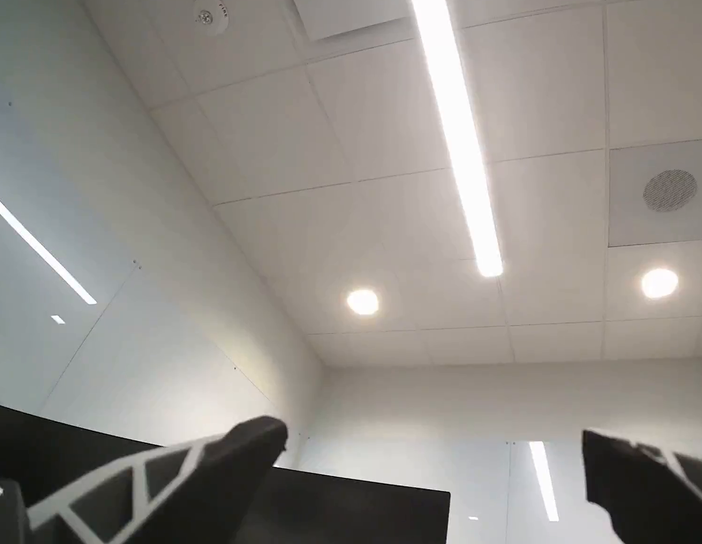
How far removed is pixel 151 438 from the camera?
2254mm

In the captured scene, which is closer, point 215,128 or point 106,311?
point 106,311

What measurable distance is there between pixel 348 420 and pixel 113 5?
293.1 centimetres

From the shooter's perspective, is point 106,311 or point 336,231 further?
point 336,231

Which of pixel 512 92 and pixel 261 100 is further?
pixel 261 100

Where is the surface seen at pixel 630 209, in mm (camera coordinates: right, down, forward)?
(1342, -326, 2041)

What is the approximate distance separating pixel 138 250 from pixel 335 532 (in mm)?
2126

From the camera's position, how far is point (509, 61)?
1.747 metres

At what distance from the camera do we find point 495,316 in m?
2.886

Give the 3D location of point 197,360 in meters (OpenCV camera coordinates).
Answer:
(-0.865, 0.483, 2.620)

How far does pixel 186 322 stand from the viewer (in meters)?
2.580

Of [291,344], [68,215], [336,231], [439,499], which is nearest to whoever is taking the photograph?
[439,499]

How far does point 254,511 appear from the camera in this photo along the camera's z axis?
1.778 ft

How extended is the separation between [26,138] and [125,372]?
1.091 metres

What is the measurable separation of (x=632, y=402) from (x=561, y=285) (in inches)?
37.93

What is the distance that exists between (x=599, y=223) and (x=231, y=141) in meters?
1.927

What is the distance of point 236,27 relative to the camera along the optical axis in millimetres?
1980

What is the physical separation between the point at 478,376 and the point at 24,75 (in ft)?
10.234

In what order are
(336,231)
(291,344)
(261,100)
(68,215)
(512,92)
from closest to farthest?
1. (512,92)
2. (68,215)
3. (261,100)
4. (336,231)
5. (291,344)

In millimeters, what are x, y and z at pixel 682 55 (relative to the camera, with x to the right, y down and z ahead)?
(1230, -852, 1498)

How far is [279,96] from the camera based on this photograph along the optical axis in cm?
217.7

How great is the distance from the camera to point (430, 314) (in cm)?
305.1

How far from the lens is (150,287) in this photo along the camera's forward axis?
2.382 meters
